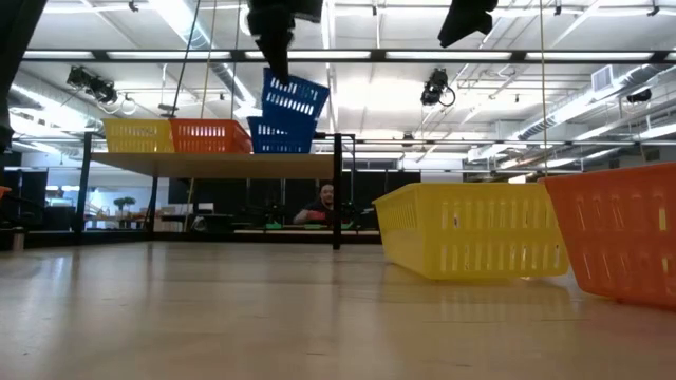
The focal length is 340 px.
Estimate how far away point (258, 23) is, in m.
0.45
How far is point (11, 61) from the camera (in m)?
0.41
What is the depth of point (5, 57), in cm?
39.7
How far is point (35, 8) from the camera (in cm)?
41.8
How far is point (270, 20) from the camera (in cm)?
44.7
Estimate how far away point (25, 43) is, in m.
0.42
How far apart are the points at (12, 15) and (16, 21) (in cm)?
0.7
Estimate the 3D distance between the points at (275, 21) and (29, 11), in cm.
28.8
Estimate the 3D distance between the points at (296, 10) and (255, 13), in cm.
9.0
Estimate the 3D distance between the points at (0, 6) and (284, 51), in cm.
33.0
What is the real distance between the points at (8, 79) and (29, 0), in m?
0.10
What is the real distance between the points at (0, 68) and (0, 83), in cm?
1.9
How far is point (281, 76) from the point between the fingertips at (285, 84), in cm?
1.7
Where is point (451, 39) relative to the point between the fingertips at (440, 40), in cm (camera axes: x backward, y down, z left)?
-0.4, -0.4, -1.9
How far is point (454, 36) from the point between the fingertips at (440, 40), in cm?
2.6
